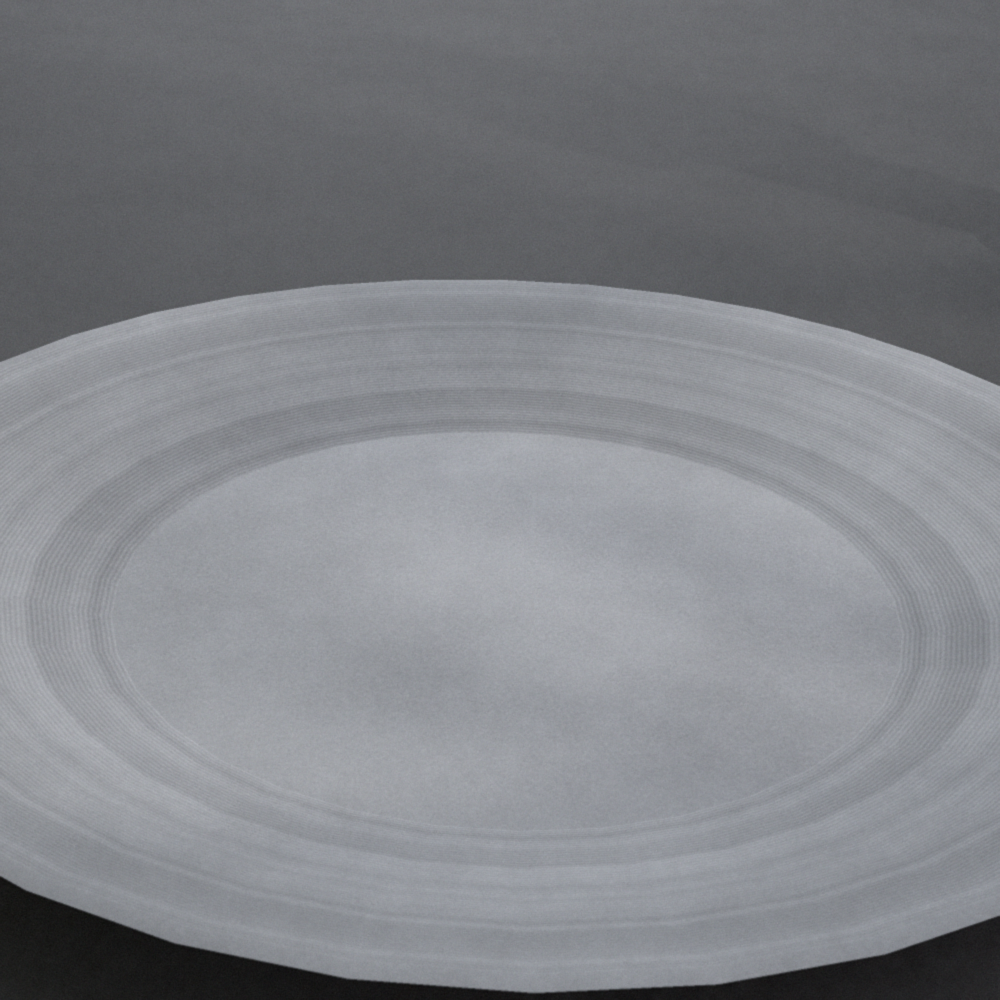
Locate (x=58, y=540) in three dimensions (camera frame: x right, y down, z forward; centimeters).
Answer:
(-8.2, 0.8, 32.0)

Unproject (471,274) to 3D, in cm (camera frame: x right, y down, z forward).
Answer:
(-0.8, -6.4, 48.8)

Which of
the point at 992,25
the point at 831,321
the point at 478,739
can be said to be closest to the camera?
the point at 478,739

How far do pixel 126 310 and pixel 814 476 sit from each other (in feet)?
0.639

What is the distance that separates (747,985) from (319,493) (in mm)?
154

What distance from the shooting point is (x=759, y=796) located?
0.859 feet

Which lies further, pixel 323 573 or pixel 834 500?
pixel 834 500

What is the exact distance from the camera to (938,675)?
0.956ft

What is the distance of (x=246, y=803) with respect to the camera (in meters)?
0.252

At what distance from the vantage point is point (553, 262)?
1.641 feet

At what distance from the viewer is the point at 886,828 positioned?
0.243m

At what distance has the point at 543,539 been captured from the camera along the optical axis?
0.336m

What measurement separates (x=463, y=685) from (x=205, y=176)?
32.5cm

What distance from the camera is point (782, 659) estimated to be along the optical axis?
29.9cm

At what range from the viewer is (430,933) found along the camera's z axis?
212 mm

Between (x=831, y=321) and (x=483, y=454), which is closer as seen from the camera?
(x=483, y=454)

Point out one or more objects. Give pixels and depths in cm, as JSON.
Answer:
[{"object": "plate", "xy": [501, 635], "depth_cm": 30.3}]

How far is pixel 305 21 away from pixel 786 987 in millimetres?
654
